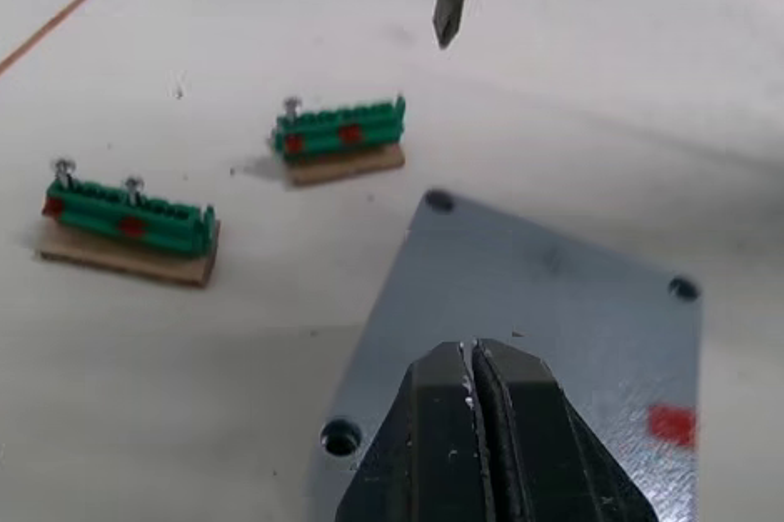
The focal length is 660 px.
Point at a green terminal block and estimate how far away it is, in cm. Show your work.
Pixel: (341, 130)
Edge pixels: (274, 131), (402, 127)
Span in pixels = sqrt((402 - 274)**2 + (131 - 127)**2) = 128 px
Physical span ~ 4.7 cm
Depth = focal length * physical span / span in pixels = 660 * 4.7 / 128 = 24.2 cm
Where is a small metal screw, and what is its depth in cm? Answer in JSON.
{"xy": [132, 184], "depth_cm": 18.9}
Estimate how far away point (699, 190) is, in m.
0.27
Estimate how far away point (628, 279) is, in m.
0.16
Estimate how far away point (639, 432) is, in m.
0.13
